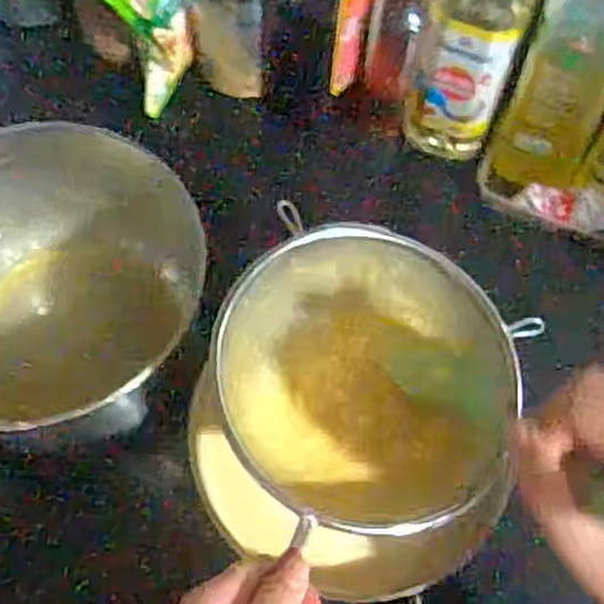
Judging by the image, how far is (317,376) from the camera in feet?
1.592

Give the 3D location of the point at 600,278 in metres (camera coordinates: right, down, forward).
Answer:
(0.253, -0.020, 0.664)

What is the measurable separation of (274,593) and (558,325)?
1.335 ft

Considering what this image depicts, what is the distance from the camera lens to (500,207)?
0.692 m

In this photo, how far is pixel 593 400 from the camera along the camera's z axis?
0.332 metres

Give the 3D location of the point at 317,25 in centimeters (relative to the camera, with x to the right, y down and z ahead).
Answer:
(1.4, -25.0, 70.0)

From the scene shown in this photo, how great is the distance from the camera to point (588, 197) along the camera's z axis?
0.650 metres

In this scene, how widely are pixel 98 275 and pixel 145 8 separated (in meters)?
0.232

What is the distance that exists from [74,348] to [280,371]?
277mm

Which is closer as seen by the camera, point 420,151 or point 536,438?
point 536,438

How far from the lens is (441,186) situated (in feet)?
2.353

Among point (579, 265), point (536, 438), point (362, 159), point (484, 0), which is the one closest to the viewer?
point (536, 438)

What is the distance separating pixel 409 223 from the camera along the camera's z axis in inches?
28.96

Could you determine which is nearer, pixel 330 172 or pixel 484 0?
pixel 484 0

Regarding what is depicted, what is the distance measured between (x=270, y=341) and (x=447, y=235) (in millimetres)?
295

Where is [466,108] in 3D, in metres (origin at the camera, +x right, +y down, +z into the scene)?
(0.138, -0.163, 0.652)

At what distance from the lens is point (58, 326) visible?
68.3 centimetres

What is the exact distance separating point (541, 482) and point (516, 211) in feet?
1.305

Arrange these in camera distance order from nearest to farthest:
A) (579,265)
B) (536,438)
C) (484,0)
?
(536,438) → (484,0) → (579,265)

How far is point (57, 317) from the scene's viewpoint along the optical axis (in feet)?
2.235

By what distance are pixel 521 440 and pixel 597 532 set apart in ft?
0.150

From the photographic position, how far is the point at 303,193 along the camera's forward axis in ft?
2.485

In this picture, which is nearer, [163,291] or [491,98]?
[491,98]
